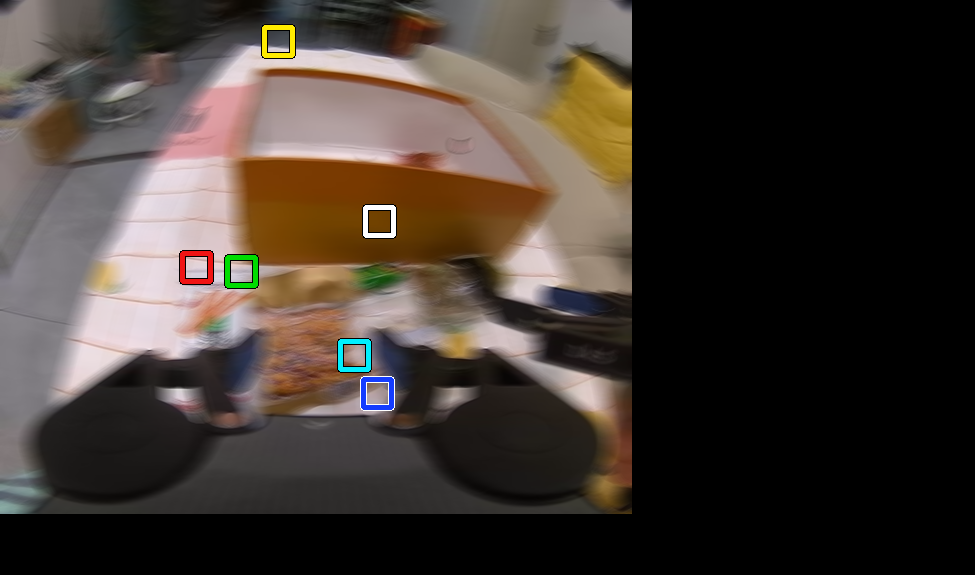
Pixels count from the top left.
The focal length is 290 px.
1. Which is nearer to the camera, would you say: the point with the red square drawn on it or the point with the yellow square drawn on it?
point with the red square drawn on it
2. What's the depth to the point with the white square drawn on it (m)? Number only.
0.233
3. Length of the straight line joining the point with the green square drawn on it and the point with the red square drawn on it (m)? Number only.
0.043
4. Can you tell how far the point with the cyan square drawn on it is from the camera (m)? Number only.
0.229
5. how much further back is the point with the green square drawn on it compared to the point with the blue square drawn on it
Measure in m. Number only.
0.048
